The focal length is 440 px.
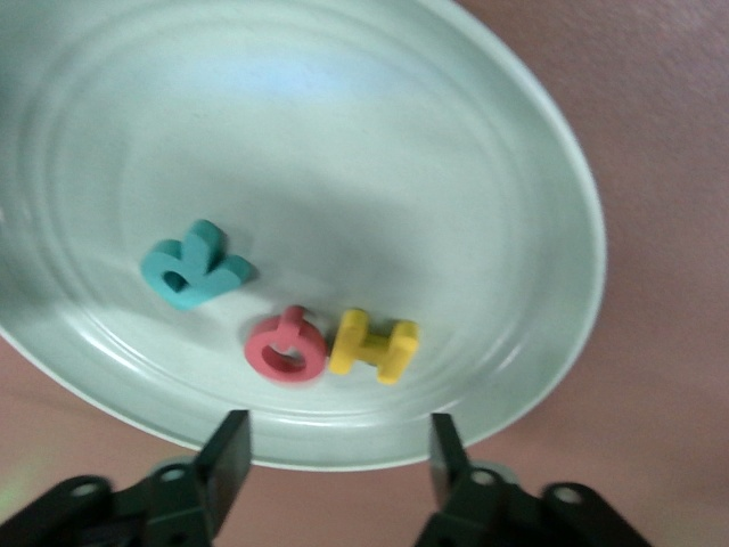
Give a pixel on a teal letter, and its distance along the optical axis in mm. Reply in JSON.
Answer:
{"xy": [195, 269], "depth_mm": 148}

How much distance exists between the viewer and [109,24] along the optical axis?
10.5cm

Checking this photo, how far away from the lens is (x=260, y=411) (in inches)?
7.99

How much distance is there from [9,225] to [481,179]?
152 mm

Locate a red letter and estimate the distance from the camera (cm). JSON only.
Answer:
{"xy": [285, 347], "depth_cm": 17.3}

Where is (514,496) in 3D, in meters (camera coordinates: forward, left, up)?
(0.112, -0.037, -0.055)

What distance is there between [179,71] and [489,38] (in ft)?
0.260

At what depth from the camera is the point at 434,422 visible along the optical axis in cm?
14.8

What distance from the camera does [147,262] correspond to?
0.492 feet

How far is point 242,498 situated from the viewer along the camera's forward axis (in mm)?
298

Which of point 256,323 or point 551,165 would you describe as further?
point 256,323

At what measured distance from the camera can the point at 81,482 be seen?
105 millimetres

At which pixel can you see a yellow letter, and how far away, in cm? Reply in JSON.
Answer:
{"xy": [375, 345], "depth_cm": 17.2}

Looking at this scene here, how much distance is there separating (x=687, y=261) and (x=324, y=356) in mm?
133

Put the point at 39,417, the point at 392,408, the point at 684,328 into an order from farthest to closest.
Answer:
the point at 39,417 → the point at 392,408 → the point at 684,328

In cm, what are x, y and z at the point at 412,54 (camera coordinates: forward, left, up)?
(10.5, -1.1, 5.4)

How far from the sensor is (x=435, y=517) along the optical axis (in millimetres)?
91

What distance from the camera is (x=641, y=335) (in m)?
0.170

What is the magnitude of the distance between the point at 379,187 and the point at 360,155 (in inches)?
0.46

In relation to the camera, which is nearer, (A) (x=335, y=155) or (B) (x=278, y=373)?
(A) (x=335, y=155)
